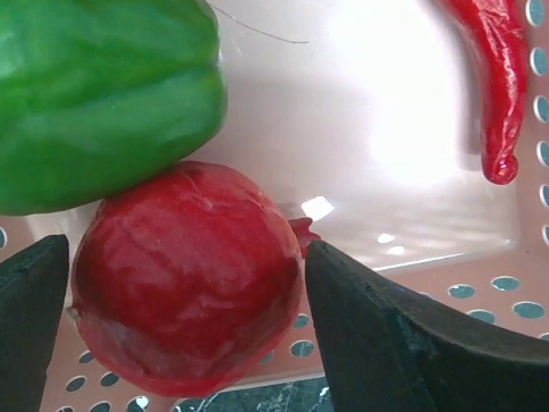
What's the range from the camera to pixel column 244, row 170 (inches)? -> I'd estimate 7.4 in.
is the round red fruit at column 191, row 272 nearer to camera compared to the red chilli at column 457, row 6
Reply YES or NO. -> YES
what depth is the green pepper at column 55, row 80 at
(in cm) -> About 11.2 cm from the camera.
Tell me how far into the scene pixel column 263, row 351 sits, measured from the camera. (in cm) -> Depth: 13.3 cm.
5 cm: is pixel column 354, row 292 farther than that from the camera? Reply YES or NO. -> YES
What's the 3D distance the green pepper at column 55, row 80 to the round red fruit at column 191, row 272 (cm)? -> Approximately 5.8 cm.
